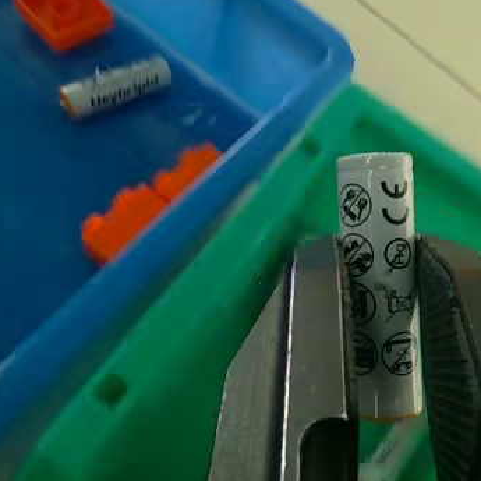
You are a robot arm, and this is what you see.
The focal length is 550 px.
I'm about to grab the battery located at (112, 88). How wide is it in m?
0.014 m
Compute the real length of the battery located at (112, 88). [m]
About 0.048 m.
